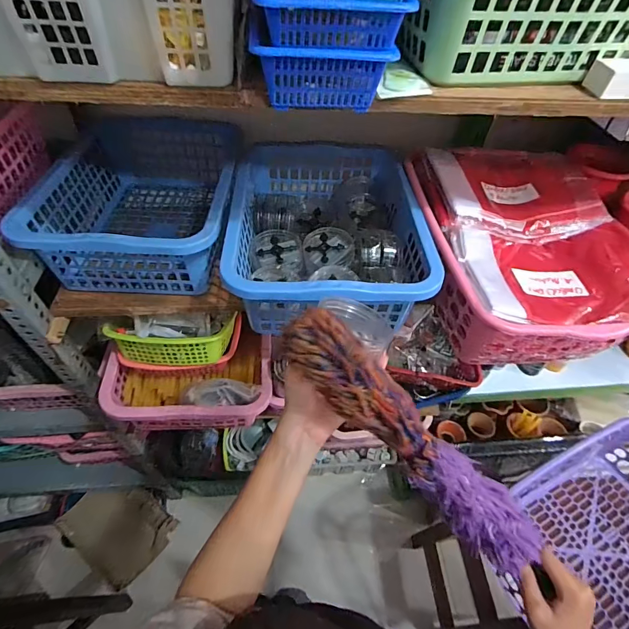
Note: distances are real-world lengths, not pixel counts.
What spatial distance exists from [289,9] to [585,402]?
5.530ft

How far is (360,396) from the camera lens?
354 millimetres

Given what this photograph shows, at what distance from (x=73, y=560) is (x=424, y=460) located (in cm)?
152.7

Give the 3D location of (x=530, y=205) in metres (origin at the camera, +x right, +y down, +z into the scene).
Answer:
(0.379, -0.192, 0.668)

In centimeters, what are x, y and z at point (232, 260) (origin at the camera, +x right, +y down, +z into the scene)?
(-11.6, -7.8, 54.3)

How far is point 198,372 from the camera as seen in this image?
0.799m

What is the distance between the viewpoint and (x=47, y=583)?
4.290 ft

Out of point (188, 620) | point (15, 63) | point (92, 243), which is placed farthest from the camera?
point (92, 243)

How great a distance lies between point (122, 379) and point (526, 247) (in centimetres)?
80.1

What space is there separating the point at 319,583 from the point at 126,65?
1449 mm

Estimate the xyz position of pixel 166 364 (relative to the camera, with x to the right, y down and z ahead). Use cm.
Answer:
(-28.5, 9.6, 73.3)

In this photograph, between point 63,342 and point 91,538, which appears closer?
point 63,342

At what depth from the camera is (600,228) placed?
2.069 feet

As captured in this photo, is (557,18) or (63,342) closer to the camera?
(557,18)

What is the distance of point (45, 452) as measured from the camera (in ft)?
4.070

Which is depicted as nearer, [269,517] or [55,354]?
[269,517]

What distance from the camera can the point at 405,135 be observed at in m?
0.918

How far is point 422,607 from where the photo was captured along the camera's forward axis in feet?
4.119

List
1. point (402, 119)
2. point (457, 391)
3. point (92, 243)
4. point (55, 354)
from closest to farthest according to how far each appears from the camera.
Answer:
point (92, 243) → point (55, 354) → point (402, 119) → point (457, 391)

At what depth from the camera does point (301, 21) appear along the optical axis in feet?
1.020

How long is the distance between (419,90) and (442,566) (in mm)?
1390

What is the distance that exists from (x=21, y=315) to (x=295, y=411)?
478mm

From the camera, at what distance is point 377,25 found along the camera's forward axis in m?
0.320
